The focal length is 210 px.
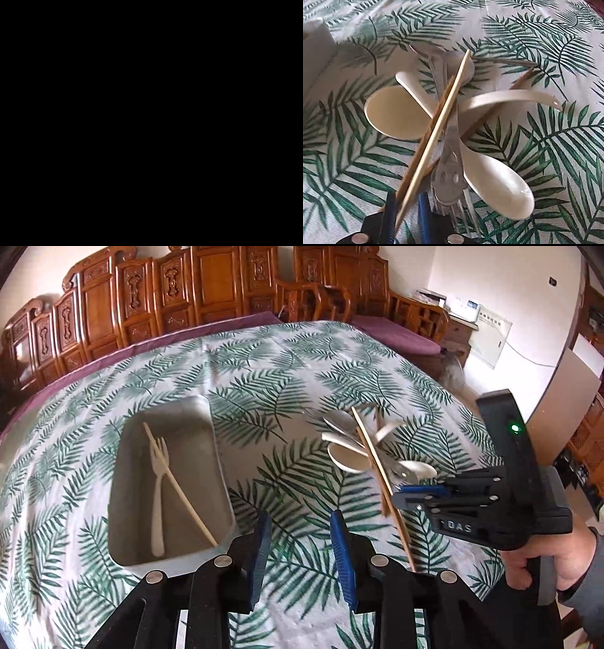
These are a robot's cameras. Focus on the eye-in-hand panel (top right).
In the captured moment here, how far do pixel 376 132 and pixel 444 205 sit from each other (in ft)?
0.299

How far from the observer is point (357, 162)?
0.497ft

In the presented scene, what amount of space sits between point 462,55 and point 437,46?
4.0 centimetres

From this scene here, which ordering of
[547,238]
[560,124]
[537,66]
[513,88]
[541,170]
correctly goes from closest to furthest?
[547,238] → [541,170] → [560,124] → [513,88] → [537,66]

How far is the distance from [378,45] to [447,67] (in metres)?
0.116

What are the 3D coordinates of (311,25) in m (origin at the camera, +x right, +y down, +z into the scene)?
(-0.197, -0.155, 0.232)

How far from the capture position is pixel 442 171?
0.126m

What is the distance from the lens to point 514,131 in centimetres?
16.9

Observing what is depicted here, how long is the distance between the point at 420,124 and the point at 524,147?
0.277 feet

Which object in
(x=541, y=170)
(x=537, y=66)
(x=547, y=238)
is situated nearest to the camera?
(x=547, y=238)

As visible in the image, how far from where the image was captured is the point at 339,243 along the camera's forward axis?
61 mm

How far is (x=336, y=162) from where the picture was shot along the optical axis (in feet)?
0.494

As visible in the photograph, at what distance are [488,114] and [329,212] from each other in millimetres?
153

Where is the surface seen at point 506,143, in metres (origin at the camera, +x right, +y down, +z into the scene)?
(0.043, 0.016, 0.162)

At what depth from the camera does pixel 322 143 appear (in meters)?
0.163

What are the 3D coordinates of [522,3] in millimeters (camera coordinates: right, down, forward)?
(147, -232, 343)

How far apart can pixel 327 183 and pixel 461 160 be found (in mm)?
108

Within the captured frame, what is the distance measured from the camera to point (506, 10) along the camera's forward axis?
1.033ft

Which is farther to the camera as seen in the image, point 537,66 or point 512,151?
point 537,66

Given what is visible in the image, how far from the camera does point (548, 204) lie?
0.132 metres

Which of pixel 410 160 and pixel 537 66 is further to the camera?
pixel 537 66

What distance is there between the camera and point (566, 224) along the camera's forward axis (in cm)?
12.2
